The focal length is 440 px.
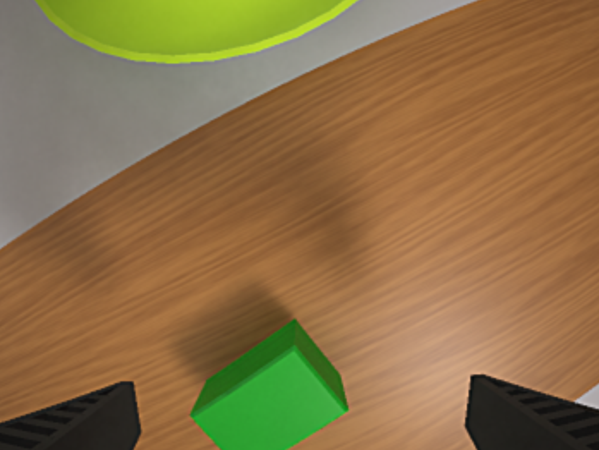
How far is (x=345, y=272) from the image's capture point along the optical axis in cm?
18.1

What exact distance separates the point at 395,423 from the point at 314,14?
0.18 metres

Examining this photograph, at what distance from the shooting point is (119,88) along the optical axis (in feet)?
0.58

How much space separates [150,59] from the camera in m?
0.14

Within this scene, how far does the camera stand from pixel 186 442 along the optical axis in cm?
18.6

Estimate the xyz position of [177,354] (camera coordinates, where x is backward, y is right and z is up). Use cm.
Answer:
(-18.3, -5.4, -5.8)

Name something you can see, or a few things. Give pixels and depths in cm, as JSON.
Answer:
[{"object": "block", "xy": [270, 399], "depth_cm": 14.7}]

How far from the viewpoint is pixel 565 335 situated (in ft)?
0.60

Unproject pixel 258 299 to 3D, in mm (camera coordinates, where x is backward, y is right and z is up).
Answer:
(-182, -17, -31)

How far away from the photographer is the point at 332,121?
17.7 centimetres

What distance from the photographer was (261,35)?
0.493 ft

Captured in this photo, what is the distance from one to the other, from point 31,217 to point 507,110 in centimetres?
22.4

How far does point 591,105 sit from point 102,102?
231 mm

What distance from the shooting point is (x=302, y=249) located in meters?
0.18
